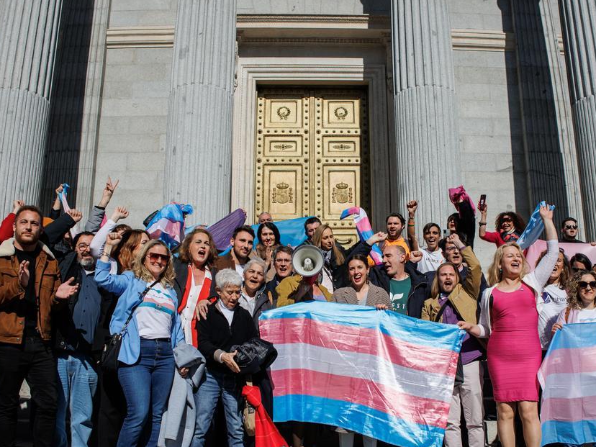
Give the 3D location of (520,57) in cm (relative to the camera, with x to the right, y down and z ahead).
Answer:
(557, -416, 1419)

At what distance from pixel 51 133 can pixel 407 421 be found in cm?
1183

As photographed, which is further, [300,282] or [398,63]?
[398,63]

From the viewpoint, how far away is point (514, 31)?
14383 millimetres

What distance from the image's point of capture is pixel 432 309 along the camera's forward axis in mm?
6287

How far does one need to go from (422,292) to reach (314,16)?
31.8ft

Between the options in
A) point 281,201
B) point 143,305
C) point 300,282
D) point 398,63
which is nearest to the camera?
point 143,305

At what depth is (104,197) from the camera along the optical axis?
277 inches

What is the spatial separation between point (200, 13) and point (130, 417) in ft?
28.0

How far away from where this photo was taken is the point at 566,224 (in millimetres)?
9297

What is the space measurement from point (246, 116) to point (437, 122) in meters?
5.45

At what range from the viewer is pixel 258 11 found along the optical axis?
14.6m

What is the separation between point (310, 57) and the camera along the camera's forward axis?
14.7m

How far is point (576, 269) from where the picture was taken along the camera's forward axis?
22.6 feet

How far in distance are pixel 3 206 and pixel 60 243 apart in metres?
5.17

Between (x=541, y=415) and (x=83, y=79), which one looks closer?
(x=541, y=415)

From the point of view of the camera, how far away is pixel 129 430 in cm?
513

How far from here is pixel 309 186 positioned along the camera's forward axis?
14.4m

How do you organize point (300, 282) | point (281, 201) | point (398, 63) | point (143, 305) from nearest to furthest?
point (143, 305)
point (300, 282)
point (398, 63)
point (281, 201)

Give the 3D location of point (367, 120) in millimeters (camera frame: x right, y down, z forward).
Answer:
(1767, -2607, 14666)

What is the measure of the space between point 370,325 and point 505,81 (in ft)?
34.6

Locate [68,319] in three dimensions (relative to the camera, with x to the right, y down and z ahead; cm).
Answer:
(-223, 94, 591)

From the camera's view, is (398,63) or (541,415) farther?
(398,63)
